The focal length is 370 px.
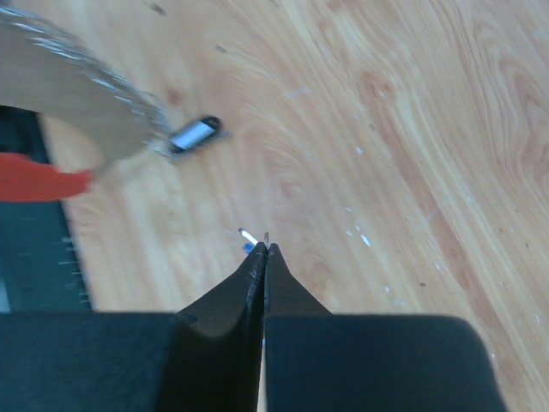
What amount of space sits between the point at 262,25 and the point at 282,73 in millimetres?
51

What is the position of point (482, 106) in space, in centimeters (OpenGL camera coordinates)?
(16.4, 7.8, -28.5)

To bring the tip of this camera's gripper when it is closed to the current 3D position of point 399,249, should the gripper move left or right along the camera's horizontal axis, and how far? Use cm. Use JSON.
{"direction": "right", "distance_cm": 9.5}

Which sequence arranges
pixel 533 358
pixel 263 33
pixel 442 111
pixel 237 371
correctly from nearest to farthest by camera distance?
pixel 237 371 < pixel 533 358 < pixel 442 111 < pixel 263 33

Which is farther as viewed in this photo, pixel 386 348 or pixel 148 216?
pixel 148 216

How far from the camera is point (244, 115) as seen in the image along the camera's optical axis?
30.4 centimetres

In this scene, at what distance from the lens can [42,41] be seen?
143 millimetres

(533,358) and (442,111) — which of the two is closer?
(533,358)

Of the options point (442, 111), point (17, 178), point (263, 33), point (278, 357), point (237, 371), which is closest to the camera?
point (278, 357)

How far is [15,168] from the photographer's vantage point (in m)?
0.190

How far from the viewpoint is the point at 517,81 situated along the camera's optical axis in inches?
11.27

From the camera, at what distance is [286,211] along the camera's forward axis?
11.23 inches

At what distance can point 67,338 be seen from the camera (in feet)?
0.107

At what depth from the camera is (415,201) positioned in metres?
0.276

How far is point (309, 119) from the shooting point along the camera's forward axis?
298mm

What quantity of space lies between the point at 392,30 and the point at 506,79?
9.9 centimetres

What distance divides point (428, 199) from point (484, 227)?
0.044 meters

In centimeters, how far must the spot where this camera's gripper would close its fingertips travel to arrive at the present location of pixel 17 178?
14.2

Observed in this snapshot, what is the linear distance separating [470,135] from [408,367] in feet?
0.973

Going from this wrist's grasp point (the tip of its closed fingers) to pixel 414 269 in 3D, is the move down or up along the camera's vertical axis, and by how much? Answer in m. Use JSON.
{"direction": "down", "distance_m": 0.028}

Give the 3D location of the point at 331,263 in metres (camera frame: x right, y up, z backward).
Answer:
(0.043, -0.042, -0.274)

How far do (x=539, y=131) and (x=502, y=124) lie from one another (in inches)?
1.09

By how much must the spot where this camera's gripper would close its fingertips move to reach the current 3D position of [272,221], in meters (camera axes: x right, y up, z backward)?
(0.002, 0.007, -0.136)

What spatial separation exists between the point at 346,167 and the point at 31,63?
20.9 cm

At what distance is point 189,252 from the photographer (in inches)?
11.29

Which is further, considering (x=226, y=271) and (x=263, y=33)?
(x=263, y=33)

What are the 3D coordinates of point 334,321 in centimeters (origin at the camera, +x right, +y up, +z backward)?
(0.5, -1.0, -3.3)
